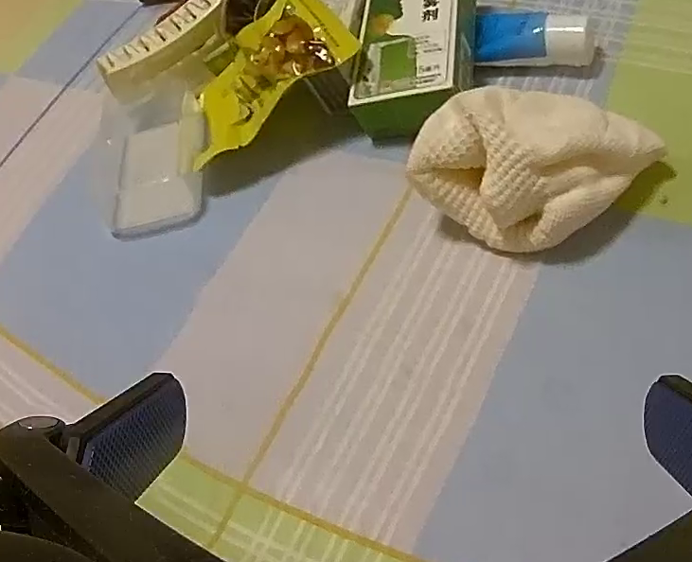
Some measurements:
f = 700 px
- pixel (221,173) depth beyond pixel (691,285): 0.11 m
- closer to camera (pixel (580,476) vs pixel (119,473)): pixel (119,473)
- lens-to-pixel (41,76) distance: 0.50 m
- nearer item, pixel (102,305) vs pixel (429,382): pixel (429,382)
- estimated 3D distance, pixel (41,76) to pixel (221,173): 0.23 m
